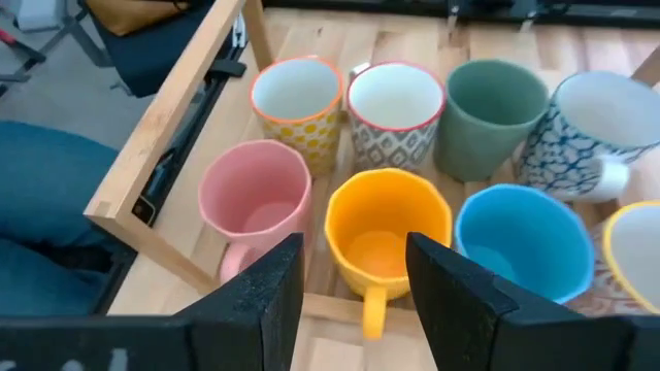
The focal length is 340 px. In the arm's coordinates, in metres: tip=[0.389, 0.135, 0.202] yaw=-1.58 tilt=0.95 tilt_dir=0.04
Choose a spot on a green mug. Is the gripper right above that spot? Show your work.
Green mug: at (498, 98)
Spot straight below the gripper: (355, 345)
Offset right in the picture ≈ 0.155 m
Offset up in the picture ≈ 0.219 m
Picture right, in the arm's axes = (cos(yaw), sin(yaw)) = (cos(-1.58), sin(-1.58)) = (-0.009, -1.000)
Picture up, in the arm's axes = (-sin(yaw), cos(yaw)) = (1.000, -0.009)
Move = offset right × picture right + offset up × picture up = 0.155 × (-0.009, -1.000) + 0.219 × (1.000, -0.009) = (0.218, -0.157) m
Target = tip + move = (0.389, 0.135) + (0.218, -0.157) = (0.607, -0.022) m
Length of the move = √(0.218² + (-0.157)²) = 0.269 m
Lined up (within 0.02 m)? 0.269 ≥ 0.02, so no
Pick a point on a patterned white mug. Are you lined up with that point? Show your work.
Patterned white mug: at (596, 130)
Spot straight below the gripper: (355, 345)
Offset right in the picture ≈ 0.207 m
Offset up in the picture ≈ 0.149 m
Picture right, in the arm's axes = (cos(yaw), sin(yaw)) = (cos(-1.58), sin(-1.58)) = (-0.009, -1.000)
Picture up, in the arm's axes = (-sin(yaw), cos(yaw)) = (1.000, -0.009)
Move = offset right × picture right + offset up × picture up = 0.207 × (-0.009, -1.000) + 0.149 × (1.000, -0.009) = (0.147, -0.208) m
Target = tip + move = (0.389, 0.135) + (0.147, -0.208) = (0.536, -0.073) m
Length of the move = √(0.147² + (-0.208)²) = 0.255 m
Lined up (within 0.02 m)? 0.255 ≥ 0.02, so no
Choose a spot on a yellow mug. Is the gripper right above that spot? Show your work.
Yellow mug: at (388, 204)
Spot straight below the gripper: (355, 345)
Offset right in the picture ≈ 0.032 m
Offset up in the picture ≈ 0.100 m
Picture right, in the arm's axes = (cos(yaw), sin(yaw)) = (cos(-1.58), sin(-1.58)) = (-0.009, -1.000)
Picture up, in the arm's axes = (-sin(yaw), cos(yaw)) = (1.000, -0.009)
Move = offset right × picture right + offset up × picture up = 0.032 × (-0.009, -1.000) + 0.100 × (1.000, -0.009) = (0.100, -0.033) m
Target = tip + move = (0.389, 0.135) + (0.100, -0.033) = (0.489, 0.102) m
Length of the move = √(0.100² + (-0.033)²) = 0.105 m
Lined up (within 0.02 m)? 0.105 ≥ 0.02, so no
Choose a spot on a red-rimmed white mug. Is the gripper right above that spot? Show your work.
Red-rimmed white mug: at (395, 96)
Spot straight below the gripper: (355, 345)
Offset right in the picture ≈ 0.044 m
Offset up in the picture ≈ 0.195 m
Picture right, in the arm's axes = (cos(yaw), sin(yaw)) = (cos(-1.58), sin(-1.58)) = (-0.009, -1.000)
Picture up, in the arm's axes = (-sin(yaw), cos(yaw)) = (1.000, -0.009)
Move = offset right × picture right + offset up × picture up = 0.044 × (-0.009, -1.000) + 0.195 × (1.000, -0.009) = (0.195, -0.046) m
Target = tip + move = (0.389, 0.135) + (0.195, -0.046) = (0.584, 0.089) m
Length of the move = √(0.195² + (-0.046)²) = 0.200 m
Lined up (within 0.02 m)? 0.200 ≥ 0.02, so no
